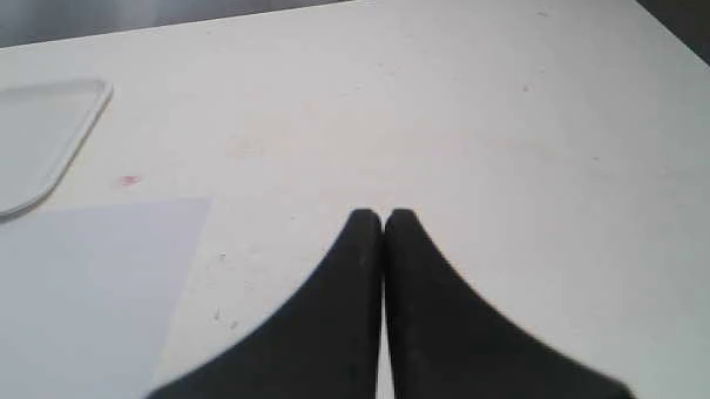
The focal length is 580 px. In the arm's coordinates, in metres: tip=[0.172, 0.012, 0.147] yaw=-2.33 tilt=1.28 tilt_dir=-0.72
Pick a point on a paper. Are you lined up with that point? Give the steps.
Paper: pixel (82, 301)
Where the gripper would land if lowered vertically: below the image
Error right in the image ≈ -0.190 m
Error up in the image ≈ 0.134 m
Image right, in the arm's axes = (cos(yaw), sin(yaw)) = (cos(-2.33), sin(-2.33)) = (-0.688, -0.725)
Image up, in the arm's axes = (-sin(yaw), cos(yaw)) = (0.725, -0.688)
Move = error right · image right + error up · image up = -0.190 · (-0.688, -0.725) + 0.134 · (0.725, -0.688) = (0.228, 0.046) m
New position = tip + move = (0.172, 0.012) + (0.228, 0.046) = (0.400, 0.058) m
Length of the move = √(0.228² + 0.046²) = 0.233 m
Lined up (within 0.02 m)? 0.233 ≥ 0.02, so no
